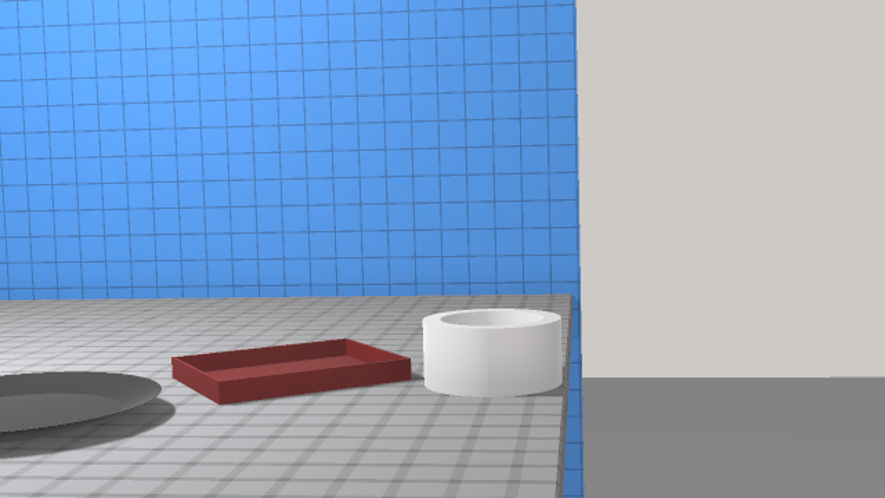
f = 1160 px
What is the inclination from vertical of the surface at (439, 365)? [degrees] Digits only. 0
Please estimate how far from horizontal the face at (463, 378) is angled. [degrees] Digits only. 90
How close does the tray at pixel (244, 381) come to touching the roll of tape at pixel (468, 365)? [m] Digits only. 0.012
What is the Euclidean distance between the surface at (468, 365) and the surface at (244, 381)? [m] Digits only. 0.157
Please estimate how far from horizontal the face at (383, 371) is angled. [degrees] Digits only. 90
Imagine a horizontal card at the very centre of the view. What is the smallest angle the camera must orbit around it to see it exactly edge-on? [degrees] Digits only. 5
